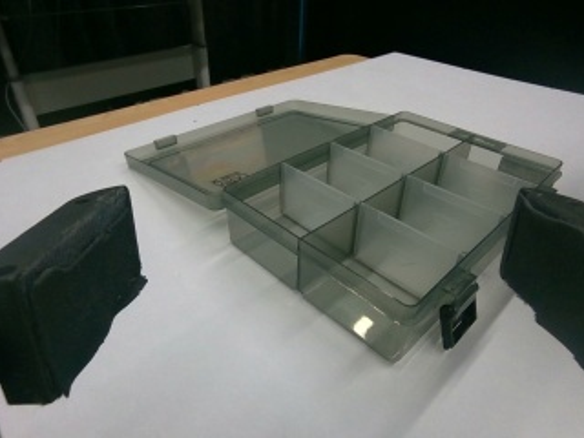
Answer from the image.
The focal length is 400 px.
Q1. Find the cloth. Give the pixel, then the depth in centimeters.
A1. no cloth in this image

Q2. How far into the scene is the box at (380,229), counting from the camera, in centimeters? A rough figure will do. Digits only.
A2. 22

